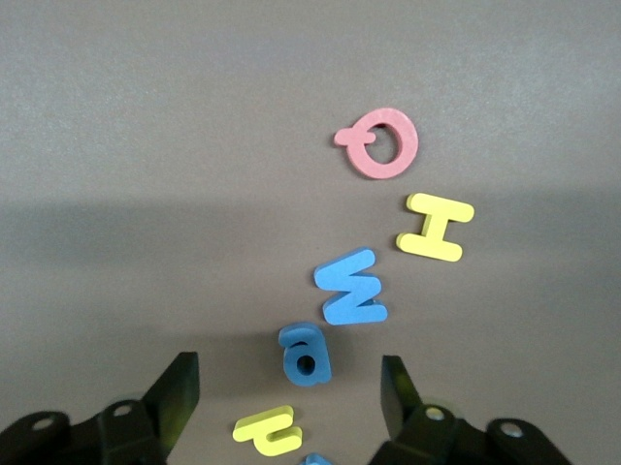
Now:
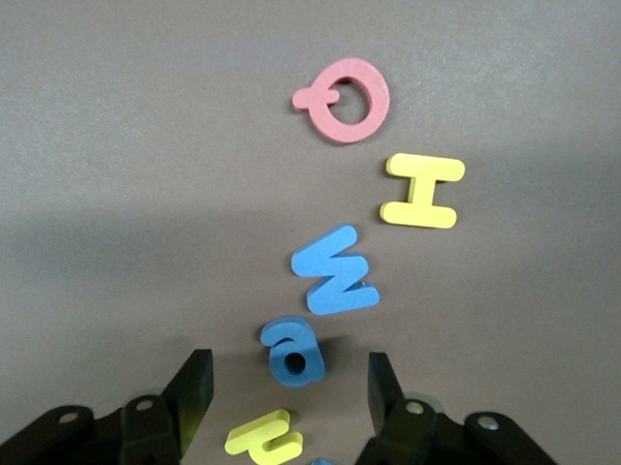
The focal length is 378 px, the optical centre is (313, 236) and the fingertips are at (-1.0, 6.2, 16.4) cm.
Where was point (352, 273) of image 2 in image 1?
[366, 291]
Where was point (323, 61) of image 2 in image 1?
[364, 106]
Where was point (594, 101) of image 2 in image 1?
[588, 167]
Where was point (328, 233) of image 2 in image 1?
[350, 254]
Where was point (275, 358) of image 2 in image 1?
[289, 359]
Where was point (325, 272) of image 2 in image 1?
[343, 288]
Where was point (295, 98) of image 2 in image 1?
[337, 135]
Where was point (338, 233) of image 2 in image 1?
[358, 255]
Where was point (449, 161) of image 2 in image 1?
[461, 204]
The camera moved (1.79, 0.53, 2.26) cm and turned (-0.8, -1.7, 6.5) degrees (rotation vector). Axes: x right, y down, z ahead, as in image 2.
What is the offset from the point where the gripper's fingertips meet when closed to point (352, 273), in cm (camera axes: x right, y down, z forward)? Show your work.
Match in image 1: (366, 291)
Lens distortion: small
Corrected for the turn = (366, 291) rotated by (0.8, 1.7, -6.5) degrees = (383, 279)
Shift in x = 383 - 352 = 31 px
Pixels from centre = 383 - 313 = 70 px
Depth = (focal length * move right - pixels from centre * move ahead) / shift = (378 * 1.79 - 70 * 2.26) / 31 = (676.62 - 158.2) / 31 = 518.42 / 31 = 16.7 cm
Right of the camera = (x - centre x) * depth / focal length = (352 - 313) * 16.7 / 378 = 1.7 cm
Down from the camera = (y - centre y) * depth / focal length = (273 - 236) * 16.7 / 378 = 1.6 cm
From the fingertips = (right, down, depth) - fingertips = (1.7, 1.6, 16.7) - (-1.0, 6.2, 16.4) = (2.7, -4.6, 0.3) cm
Would closing now pinch that exact spot? no
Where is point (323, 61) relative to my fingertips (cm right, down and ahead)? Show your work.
Match in image 1: (364, 106)
Lens distortion: small
Corrected for the turn = (364, 106) rotated by (0.8, 1.7, -6.5) degrees = (360, 94)
Shift in x = 360 - 323 = 37 px
Pixels from centre = 360 - 313 = 47 px
Depth = (focal length * move right - pixels from centre * move ahead) / shift = (378 * 1.79 - 47 * 2.26) / 37 = (676.62 - 106.22) / 37 = 570.4 / 37 = 15.4 cm
Right of the camera = (x - centre x) * depth / focal length = (323 - 313) * 15.4 / 378 = 0.4 cm
Down from the camera = (y - centre y) * depth / focal length = (61 - 236) * 15.4 / 378 = -7.1 cm
From the fingertips = (right, down, depth) - fingertips = (0.4, -7.1, 15.4) - (-1.0, 6.2, 16.4) = (1.4, -13.3, -1.0) cm
Would closing now pinch that exact spot? no
